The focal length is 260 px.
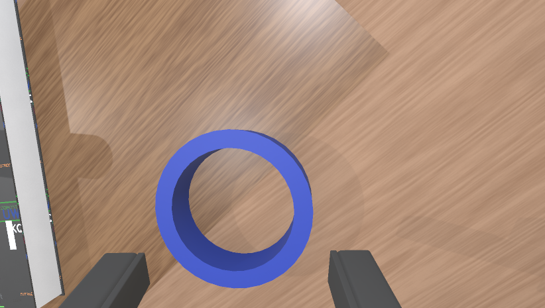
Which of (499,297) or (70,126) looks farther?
(70,126)

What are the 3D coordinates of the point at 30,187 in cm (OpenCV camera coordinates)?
(-17.6, 2.4, 19.0)

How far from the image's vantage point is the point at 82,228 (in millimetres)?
200

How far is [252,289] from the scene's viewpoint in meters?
0.187

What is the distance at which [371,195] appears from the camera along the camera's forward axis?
17.2 centimetres

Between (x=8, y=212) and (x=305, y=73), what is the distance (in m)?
0.224

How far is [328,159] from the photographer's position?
17.3cm

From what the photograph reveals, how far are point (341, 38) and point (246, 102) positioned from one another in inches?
2.87

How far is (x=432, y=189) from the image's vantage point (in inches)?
6.56

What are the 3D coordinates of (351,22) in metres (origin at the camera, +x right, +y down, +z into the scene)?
(0.049, -0.082, 0.164)

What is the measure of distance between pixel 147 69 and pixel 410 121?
179mm

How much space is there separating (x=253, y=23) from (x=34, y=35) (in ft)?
0.537

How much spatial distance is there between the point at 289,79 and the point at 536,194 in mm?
166

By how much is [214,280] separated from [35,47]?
8.33 inches

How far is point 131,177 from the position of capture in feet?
0.628

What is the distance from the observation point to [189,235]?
174 millimetres

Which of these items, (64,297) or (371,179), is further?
(64,297)

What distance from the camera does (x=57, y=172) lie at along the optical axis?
0.199 m

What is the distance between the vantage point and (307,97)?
0.171 m

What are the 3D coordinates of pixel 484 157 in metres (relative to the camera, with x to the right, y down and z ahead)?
(0.130, 0.002, 0.161)

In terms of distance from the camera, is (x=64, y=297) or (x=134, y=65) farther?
(x=64, y=297)
